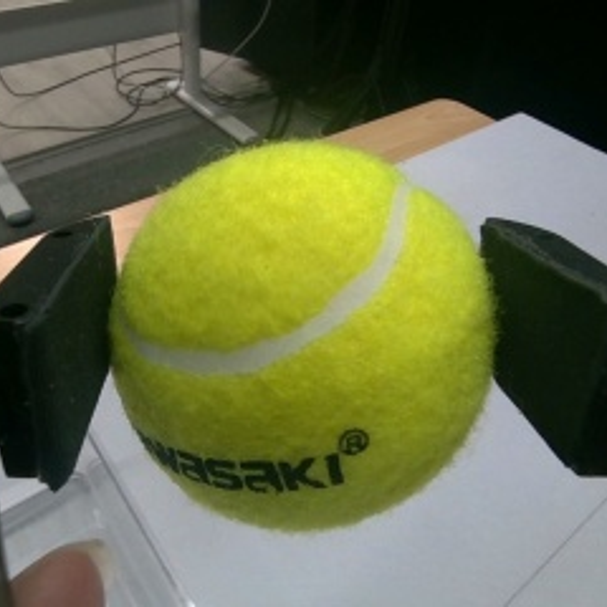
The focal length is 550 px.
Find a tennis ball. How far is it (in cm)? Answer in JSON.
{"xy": [302, 330], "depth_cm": 6.4}
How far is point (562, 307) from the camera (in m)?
0.081
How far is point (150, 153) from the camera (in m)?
1.842
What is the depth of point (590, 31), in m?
1.191
